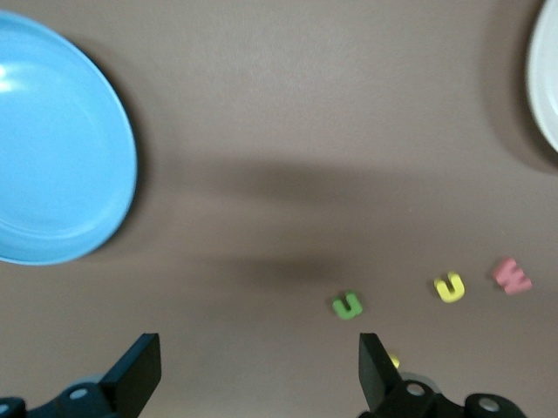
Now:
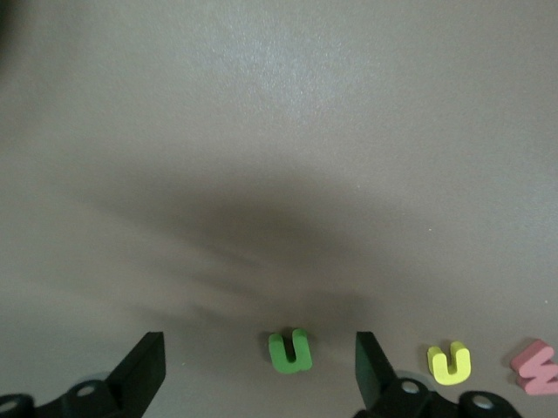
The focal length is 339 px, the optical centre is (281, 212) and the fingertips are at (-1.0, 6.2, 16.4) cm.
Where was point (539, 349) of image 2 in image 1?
[507, 263]
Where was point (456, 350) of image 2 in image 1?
[451, 277]
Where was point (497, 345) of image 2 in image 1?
[480, 266]
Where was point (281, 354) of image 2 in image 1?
[341, 307]
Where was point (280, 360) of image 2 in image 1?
[341, 311]
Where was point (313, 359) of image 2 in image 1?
[362, 306]
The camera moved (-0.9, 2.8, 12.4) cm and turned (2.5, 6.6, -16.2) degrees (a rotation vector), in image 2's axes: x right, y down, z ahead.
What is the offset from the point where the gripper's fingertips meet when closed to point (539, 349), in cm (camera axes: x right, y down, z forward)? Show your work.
Same point in image 1: (507, 263)
Lens distortion: small
Corrected for the turn = (507, 263) rotated by (-2.5, -6.6, 16.2) degrees = (434, 327)
Parallax in x = 434 - 539 = -105 px
Pixels from centre = 434 - 281 = 153 px
Depth = (focal length × move right - pixels from centre × move ahead) / parallax = (339 × (-0.9) - 153 × 12.4) / (-105) = (-305.1 - 1897.2) / (-105) = -2202.3 / (-105) = 21.0 cm
Right of the camera ≈ 16.1 cm
Down from the camera ≈ 8.6 cm
Offset = (right, down, depth) - fingertips = (16.1, 8.6, 21.0) - (-1.0, 6.2, 16.4) = (17.1, 2.4, 4.6) cm
Between the fingers? no
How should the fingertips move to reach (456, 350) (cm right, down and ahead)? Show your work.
Same point in image 1: (451, 277)
Lens distortion: small
Corrected for the turn = (451, 277) rotated by (-2.5, -6.6, 16.2) degrees = (381, 327)
Parallax in x = 381 - 456 = -75 px
Pixels from centre = 381 - 281 = 100 px
Depth = (focal length × move right - pixels from centre × move ahead) / parallax = (339 × (-0.9) - 100 × 12.4) / (-75) = (-305.1 - 1240) / (-75) = -1545.1 / (-75) = 20.6 cm
Right of the camera = (x - centre x) × depth / focal length = (456 - 281) × 20.6 / 339 = 10.6 cm
Down from the camera = (y - centre y) × depth / focal length = (350 - 212) × 20.6 / 339 = 8.4 cm
Offset = (right, down, depth) - fingertips = (10.6, 8.4, 20.6) - (-1.0, 6.2, 16.4) = (11.6, 2.2, 4.2) cm
Between the fingers? no
